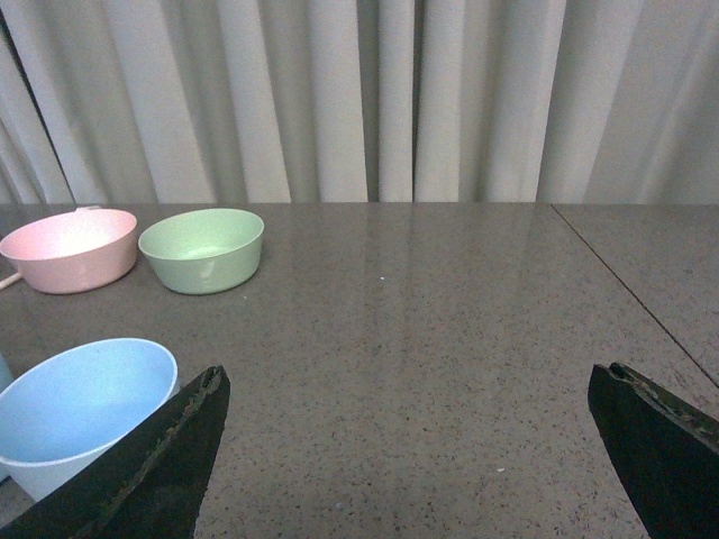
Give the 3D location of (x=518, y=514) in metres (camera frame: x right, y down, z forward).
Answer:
(0.083, 0.126, 0.232)

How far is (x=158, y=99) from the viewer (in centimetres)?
57.2

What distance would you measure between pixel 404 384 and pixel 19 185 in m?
0.660

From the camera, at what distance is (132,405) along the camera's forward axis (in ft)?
0.811

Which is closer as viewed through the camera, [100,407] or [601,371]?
[601,371]

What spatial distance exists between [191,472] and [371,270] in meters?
0.386

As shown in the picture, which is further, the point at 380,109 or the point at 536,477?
the point at 380,109

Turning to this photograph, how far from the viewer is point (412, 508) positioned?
23.6 centimetres

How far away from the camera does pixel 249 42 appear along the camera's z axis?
1.737ft

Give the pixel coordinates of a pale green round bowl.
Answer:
(201, 250)

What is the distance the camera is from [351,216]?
588 mm

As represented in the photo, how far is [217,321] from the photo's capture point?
0.387m

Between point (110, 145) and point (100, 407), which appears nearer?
point (100, 407)

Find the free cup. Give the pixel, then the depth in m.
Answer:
(84, 409), 0.236 m

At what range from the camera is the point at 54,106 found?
585 millimetres

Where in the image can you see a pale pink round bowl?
(69, 247)

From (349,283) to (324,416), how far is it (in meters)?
0.171

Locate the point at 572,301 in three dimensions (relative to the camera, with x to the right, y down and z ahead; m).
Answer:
(0.194, 0.024, 0.408)

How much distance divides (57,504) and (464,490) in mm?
226

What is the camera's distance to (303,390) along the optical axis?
31.4 centimetres
